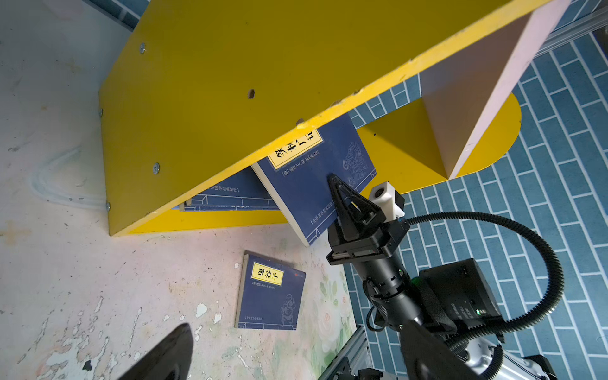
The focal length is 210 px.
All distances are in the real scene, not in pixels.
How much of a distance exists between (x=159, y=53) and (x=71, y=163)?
0.18 metres

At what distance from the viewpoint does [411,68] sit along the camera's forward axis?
0.313ft

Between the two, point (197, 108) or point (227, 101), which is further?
point (197, 108)

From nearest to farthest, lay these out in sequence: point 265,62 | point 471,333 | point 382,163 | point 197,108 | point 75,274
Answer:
point 265,62, point 197,108, point 471,333, point 75,274, point 382,163

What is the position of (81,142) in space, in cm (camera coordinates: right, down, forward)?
(-28.1, -8.2, 28.0)

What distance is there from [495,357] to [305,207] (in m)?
0.31

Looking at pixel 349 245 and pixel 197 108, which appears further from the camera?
pixel 349 245

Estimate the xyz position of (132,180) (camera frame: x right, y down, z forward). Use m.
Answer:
(-0.185, -0.030, 0.242)

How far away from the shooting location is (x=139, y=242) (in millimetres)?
303

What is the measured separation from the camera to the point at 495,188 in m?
0.67

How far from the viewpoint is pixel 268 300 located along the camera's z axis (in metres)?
0.46

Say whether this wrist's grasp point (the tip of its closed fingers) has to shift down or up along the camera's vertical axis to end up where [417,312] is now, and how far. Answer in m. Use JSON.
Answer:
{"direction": "down", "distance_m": 0.059}

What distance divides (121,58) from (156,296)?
29.4cm

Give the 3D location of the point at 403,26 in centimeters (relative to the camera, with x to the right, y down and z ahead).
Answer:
(4.7, -7.3, 9.3)

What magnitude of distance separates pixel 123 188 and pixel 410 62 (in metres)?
0.31

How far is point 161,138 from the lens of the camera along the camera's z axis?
0.681 ft

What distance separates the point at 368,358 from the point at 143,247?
868 millimetres

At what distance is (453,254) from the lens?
2.354 ft

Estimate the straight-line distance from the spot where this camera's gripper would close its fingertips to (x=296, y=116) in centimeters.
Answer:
10.4

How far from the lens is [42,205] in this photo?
0.779ft

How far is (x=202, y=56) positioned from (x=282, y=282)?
43.6 cm

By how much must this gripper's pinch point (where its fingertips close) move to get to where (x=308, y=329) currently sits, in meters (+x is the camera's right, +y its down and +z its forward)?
(0.037, 0.253, 0.475)

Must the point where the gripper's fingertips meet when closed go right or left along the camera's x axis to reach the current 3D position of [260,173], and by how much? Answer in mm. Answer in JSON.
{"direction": "left", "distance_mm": 34}

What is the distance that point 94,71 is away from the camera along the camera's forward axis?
31.3 cm

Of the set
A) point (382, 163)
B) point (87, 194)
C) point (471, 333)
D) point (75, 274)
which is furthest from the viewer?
point (382, 163)

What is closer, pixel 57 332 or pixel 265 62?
pixel 265 62

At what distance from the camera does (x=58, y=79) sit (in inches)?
10.91
